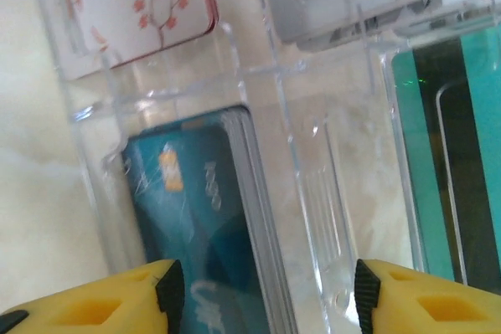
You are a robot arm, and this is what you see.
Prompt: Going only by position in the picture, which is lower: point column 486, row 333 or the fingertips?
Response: Point column 486, row 333 is lower in the picture.

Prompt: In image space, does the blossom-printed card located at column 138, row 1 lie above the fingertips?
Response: Yes.

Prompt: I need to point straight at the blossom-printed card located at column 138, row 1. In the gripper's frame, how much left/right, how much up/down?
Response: It's 3.6 cm left and 7.1 cm up.

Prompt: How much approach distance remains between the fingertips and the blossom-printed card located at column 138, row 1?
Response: 2.9 cm forward.

